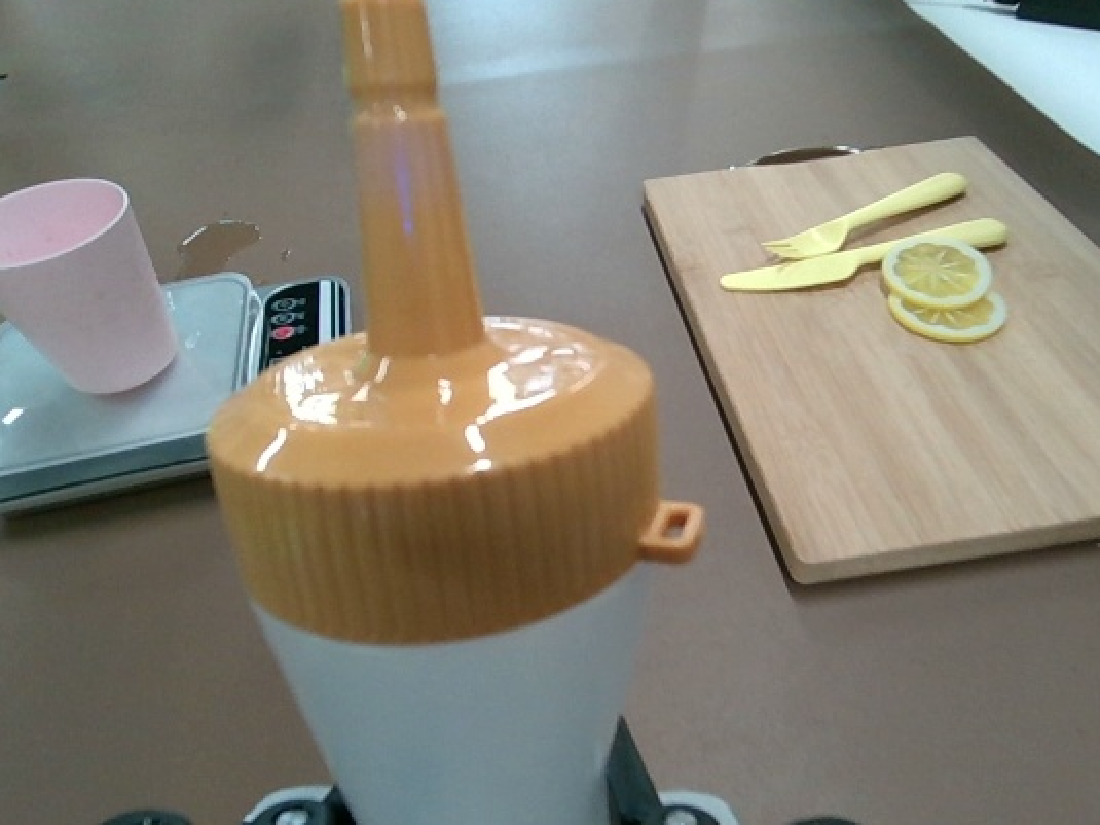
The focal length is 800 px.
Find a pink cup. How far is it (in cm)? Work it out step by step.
Pixel: (81, 326)
Endpoints: (25, 190), (99, 391)
Span in the image = sqrt((99 - 25)^2 + (391 - 190)^2) = 214 px
Actual span: about 10.0 cm
Distance from the camera = focal length * actual span / span in the image = 800 * 10.0 / 214 = 37.4 cm
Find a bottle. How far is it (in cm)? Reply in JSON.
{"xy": [447, 515], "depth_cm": 7.6}
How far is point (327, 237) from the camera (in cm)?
56.6
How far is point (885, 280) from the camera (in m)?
0.44
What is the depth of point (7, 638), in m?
0.35
